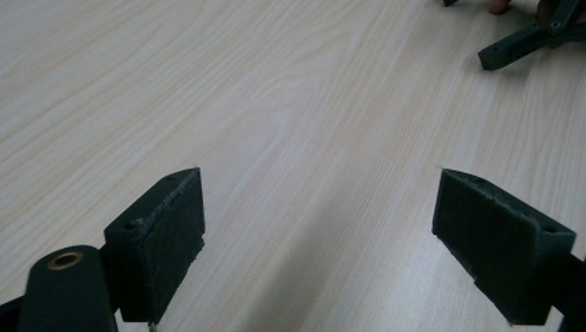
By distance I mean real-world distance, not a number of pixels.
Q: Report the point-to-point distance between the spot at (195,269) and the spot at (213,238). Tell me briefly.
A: Around 1.8 cm.
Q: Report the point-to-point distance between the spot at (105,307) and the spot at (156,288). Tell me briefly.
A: Around 1.9 cm.
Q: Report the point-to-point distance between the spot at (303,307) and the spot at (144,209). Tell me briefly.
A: Around 11.1 cm.
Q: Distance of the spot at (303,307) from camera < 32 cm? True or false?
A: True.
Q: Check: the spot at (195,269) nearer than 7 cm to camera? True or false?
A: False.
